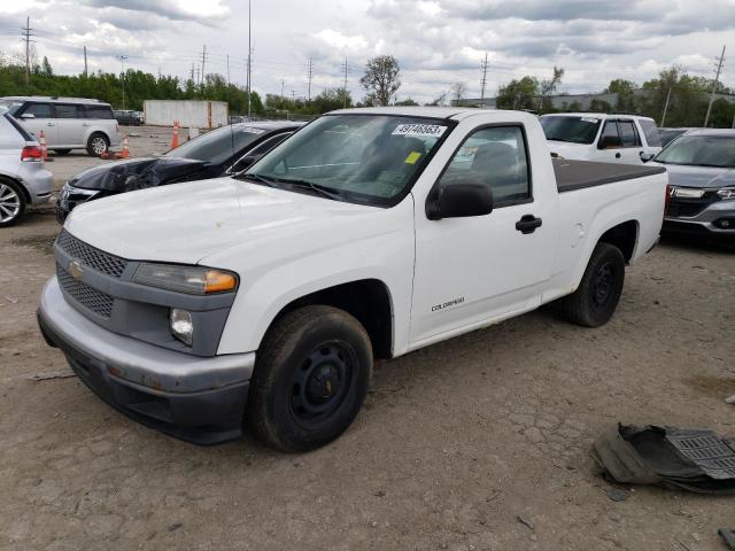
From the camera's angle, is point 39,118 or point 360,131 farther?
point 39,118

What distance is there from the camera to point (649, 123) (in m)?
12.9

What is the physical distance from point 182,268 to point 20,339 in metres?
2.57

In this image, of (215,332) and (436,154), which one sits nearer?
(215,332)

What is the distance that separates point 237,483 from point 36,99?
18.0m

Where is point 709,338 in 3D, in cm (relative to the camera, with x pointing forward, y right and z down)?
(512, 297, 54)

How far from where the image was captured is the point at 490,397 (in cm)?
385

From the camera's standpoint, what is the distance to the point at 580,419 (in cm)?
362

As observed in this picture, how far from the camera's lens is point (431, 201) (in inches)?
130

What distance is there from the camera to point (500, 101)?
44344 mm

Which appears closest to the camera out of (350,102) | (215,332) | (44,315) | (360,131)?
(215,332)

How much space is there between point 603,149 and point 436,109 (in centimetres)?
832

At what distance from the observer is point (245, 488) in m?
2.82

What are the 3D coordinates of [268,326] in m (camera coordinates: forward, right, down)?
(2.67, -0.45, 0.23)

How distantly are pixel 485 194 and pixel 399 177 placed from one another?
0.53 meters

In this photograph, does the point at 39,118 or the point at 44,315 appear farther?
the point at 39,118

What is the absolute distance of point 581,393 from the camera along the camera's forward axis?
3973mm

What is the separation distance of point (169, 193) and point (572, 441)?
2.82 m

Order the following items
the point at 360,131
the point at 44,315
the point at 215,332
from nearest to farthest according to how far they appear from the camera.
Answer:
the point at 215,332 → the point at 44,315 → the point at 360,131

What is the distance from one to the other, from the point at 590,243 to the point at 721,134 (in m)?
6.57

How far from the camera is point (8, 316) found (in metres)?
4.77

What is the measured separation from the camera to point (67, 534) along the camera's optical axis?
2459 mm

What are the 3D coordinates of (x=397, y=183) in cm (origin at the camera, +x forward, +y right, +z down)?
(335, 17, -53)
